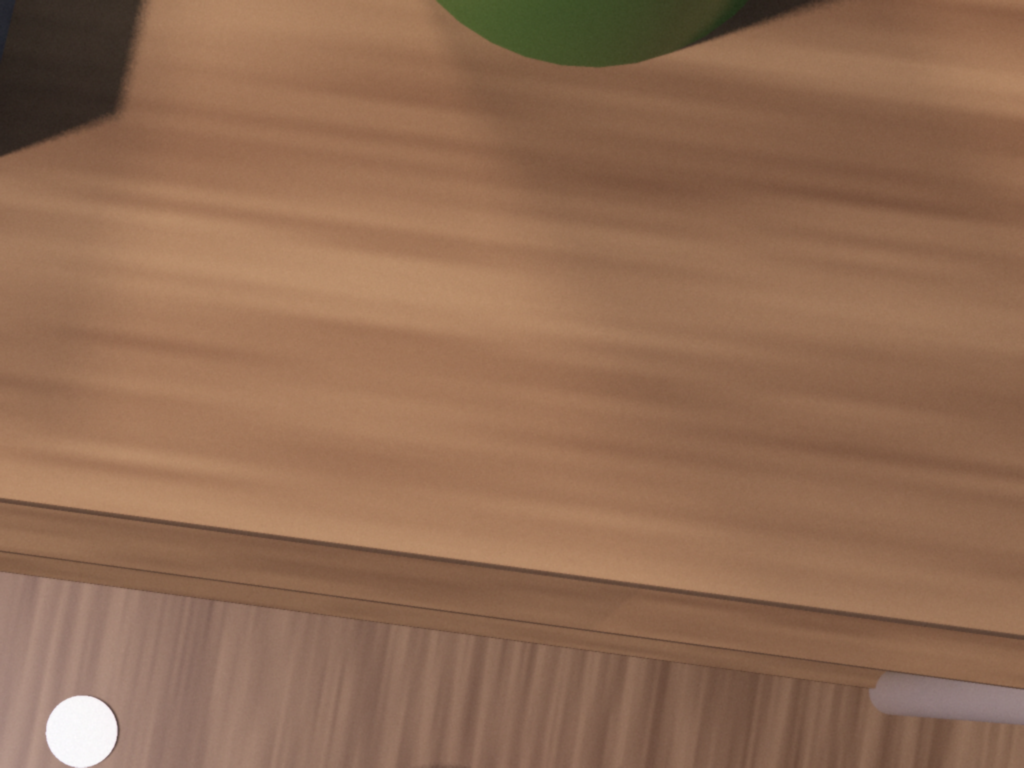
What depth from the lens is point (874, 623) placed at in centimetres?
61.1

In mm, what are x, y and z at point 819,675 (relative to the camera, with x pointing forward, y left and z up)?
(880, -108, -103)

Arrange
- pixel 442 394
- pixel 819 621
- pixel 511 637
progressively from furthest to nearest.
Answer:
pixel 511 637 → pixel 819 621 → pixel 442 394

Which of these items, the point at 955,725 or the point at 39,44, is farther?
the point at 955,725

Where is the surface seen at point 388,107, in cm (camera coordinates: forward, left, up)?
(34.8, 1.7, 3.9)

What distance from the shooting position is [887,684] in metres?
0.85

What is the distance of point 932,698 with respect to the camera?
2.507 ft

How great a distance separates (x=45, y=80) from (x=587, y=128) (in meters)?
0.08

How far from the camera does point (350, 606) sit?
34.75 inches

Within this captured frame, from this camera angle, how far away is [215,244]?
0.35m

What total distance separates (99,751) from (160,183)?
1.881 feet

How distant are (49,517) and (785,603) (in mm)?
311

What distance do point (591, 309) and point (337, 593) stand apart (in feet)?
0.92

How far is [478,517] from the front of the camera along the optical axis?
0.34 metres

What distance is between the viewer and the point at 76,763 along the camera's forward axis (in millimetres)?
889

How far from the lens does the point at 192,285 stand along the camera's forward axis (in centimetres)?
34.5
